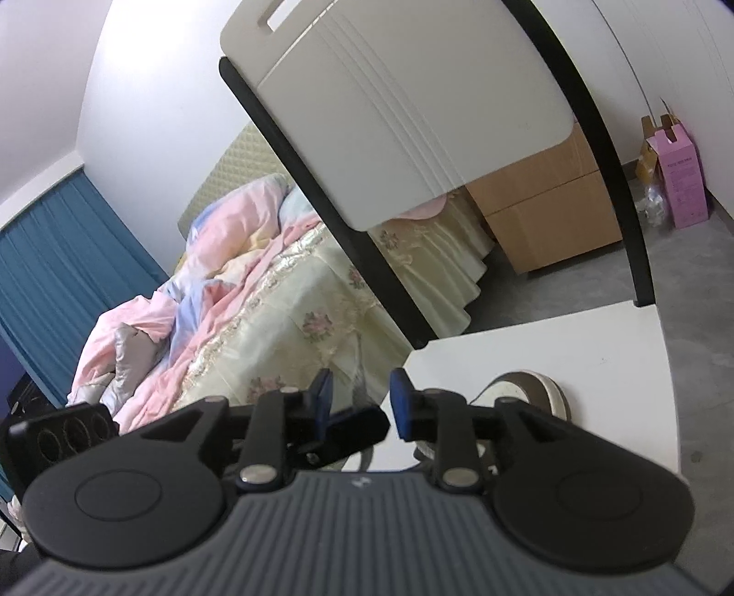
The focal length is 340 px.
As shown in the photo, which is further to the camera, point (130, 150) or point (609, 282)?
point (130, 150)

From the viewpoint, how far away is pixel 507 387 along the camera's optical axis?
0.861ft

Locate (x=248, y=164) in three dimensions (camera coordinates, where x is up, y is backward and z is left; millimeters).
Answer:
(636, -1519, 537)

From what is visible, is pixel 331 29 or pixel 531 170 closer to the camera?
pixel 331 29

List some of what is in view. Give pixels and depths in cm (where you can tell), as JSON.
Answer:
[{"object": "white table", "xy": [574, 349], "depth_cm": 29.7}, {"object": "bed", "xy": [275, 298], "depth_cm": 59.3}, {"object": "lace", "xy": [359, 381]}]

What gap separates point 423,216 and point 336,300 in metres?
0.40

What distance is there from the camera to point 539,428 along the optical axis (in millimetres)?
73

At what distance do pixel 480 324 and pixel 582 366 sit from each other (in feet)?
2.59

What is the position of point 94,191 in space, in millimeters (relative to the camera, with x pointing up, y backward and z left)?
(1013, -2480, 2585)

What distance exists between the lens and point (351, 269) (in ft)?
2.22

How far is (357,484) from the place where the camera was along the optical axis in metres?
0.05

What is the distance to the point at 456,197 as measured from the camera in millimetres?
1078

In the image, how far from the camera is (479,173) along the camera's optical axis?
0.983 ft

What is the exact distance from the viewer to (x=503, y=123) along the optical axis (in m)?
0.26

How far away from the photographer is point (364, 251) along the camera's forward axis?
444 millimetres

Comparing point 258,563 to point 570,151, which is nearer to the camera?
point 258,563

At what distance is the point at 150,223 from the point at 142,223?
0.462 ft

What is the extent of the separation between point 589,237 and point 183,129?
2058 mm
